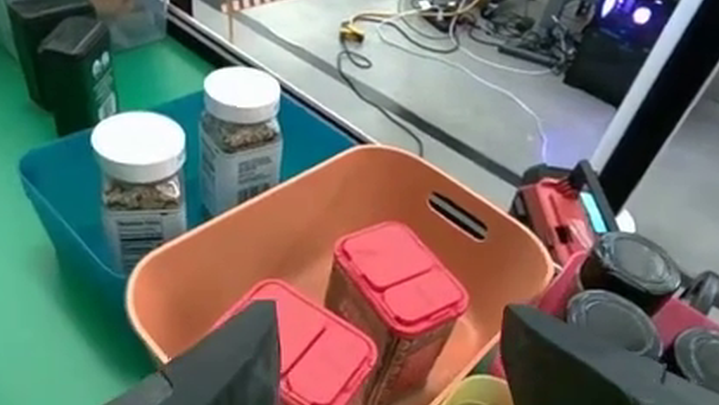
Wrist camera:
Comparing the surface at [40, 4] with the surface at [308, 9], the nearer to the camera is the surface at [40, 4].
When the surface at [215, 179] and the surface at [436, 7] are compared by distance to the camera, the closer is the surface at [215, 179].
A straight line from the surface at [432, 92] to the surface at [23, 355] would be 2.22m long.
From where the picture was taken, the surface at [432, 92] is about 2.40m away.
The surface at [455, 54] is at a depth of 2.70m.
